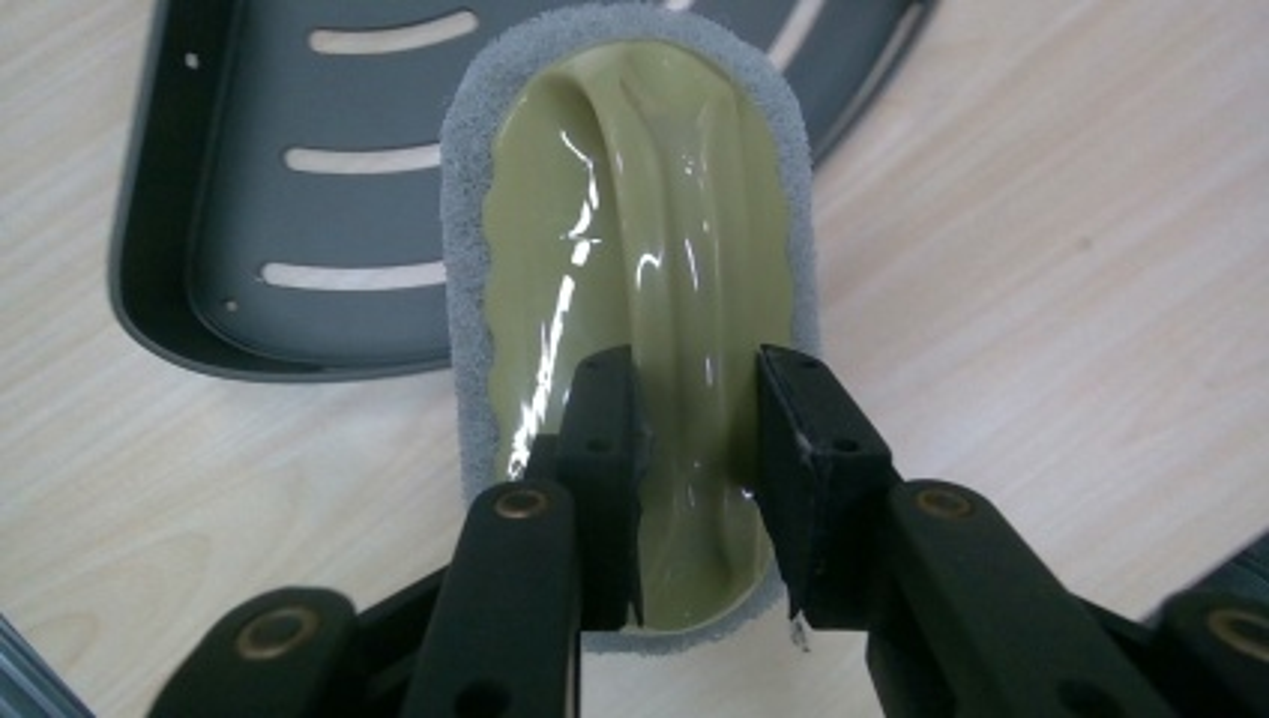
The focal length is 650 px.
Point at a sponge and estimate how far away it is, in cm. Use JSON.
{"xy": [570, 31], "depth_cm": 13.3}
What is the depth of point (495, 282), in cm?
12.4
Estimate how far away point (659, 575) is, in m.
0.105
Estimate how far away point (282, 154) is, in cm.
22.1
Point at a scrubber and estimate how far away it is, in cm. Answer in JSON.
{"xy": [627, 157], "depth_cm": 9.8}
